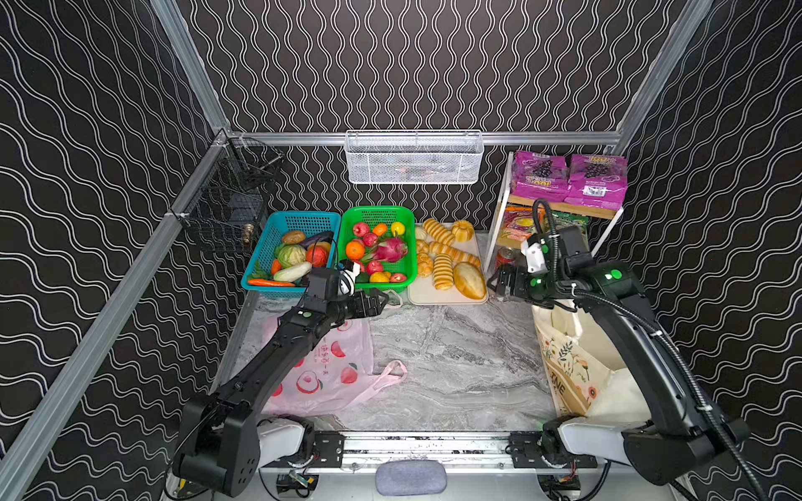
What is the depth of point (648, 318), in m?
0.437
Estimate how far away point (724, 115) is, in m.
0.648
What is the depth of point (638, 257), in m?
0.888
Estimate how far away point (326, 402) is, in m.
0.809
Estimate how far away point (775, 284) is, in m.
0.548
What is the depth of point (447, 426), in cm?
80.0
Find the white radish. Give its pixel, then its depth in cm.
(300, 270), 102.7 cm
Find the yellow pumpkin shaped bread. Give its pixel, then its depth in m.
(463, 230), 1.177 m
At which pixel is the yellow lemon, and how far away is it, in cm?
(396, 228), 117.6 cm
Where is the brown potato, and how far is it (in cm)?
(292, 236), 115.8 cm
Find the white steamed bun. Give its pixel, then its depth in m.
(421, 231), 1.179 m
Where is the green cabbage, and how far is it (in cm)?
(287, 256), 104.4 cm
